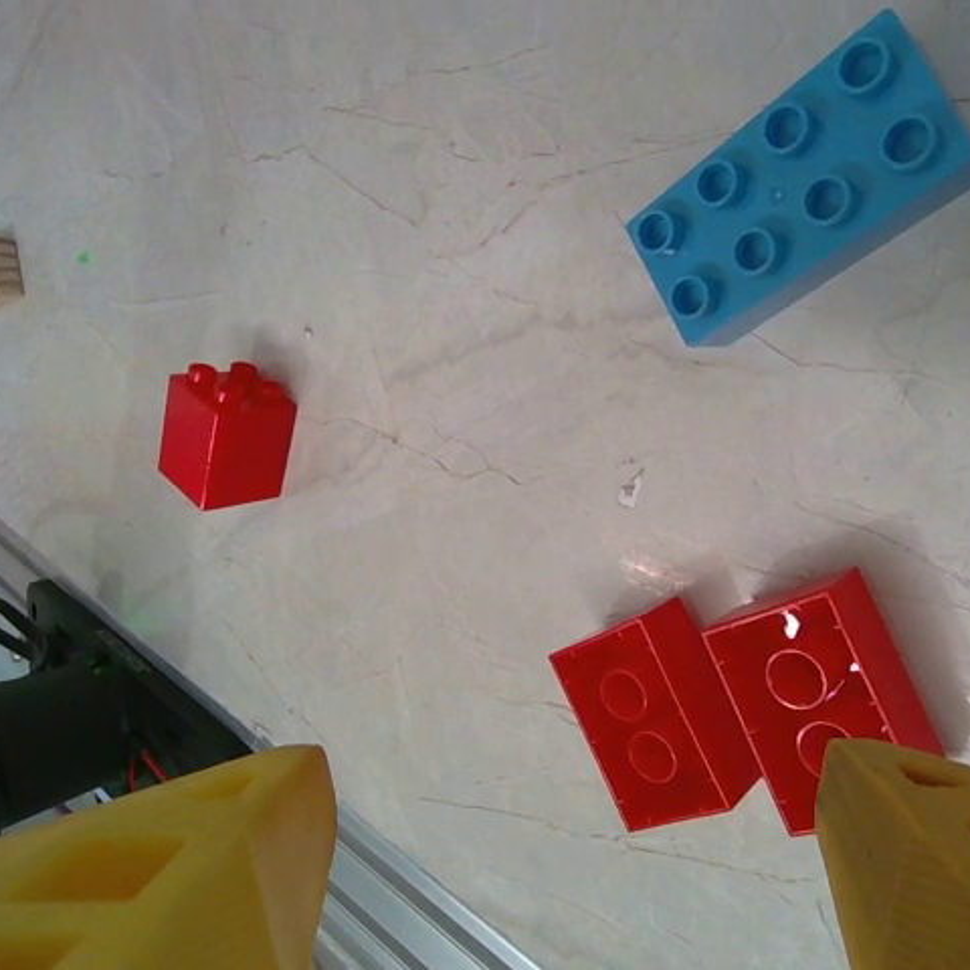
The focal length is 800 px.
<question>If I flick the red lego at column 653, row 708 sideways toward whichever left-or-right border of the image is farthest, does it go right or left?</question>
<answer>left</answer>
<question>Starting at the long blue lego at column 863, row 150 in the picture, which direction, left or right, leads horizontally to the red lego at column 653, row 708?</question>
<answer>left</answer>
